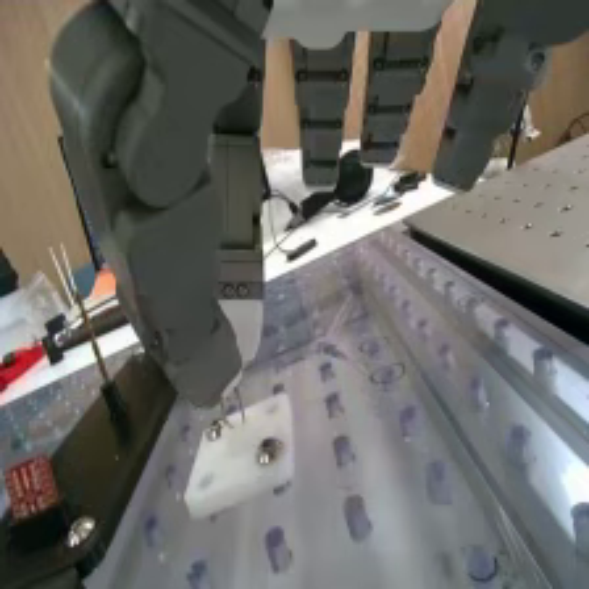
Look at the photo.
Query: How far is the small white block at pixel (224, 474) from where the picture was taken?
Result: 12.9 centimeters from the camera.
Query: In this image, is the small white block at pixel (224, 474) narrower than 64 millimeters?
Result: Yes
